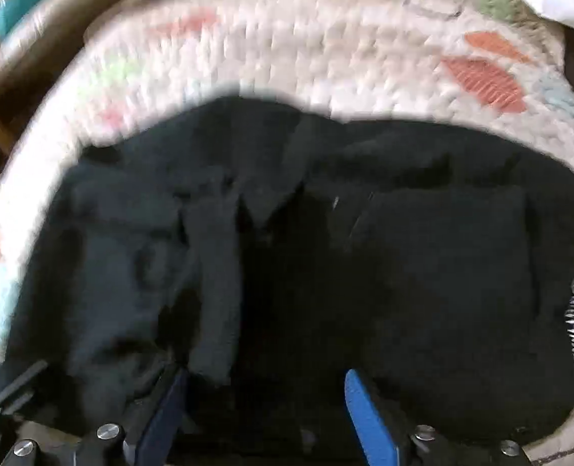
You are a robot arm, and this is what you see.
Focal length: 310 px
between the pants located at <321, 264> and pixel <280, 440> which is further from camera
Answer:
The pants located at <321, 264>
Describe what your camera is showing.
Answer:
A piece of black clothing lies crumpled on a pale fabric with a colourful pattern, with parts of the gripper visible along the bottom edge.
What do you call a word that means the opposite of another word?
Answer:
An antonym
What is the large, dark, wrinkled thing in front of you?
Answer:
A piece of black clothing
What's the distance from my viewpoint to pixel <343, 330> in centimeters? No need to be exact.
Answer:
Roughly 13 centimetres
